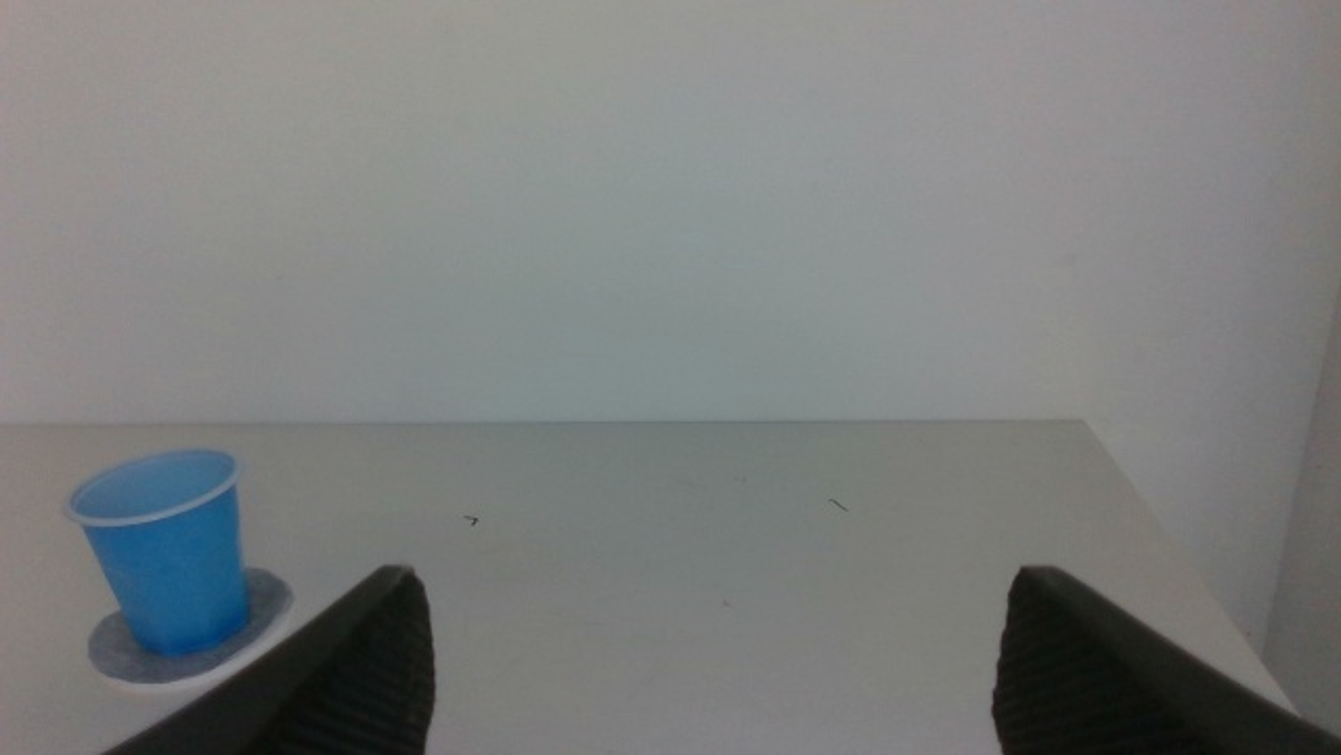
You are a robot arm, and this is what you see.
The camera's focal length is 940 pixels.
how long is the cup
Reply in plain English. Looks like 92 millimeters.
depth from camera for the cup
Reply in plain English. 402 millimeters, roughly.
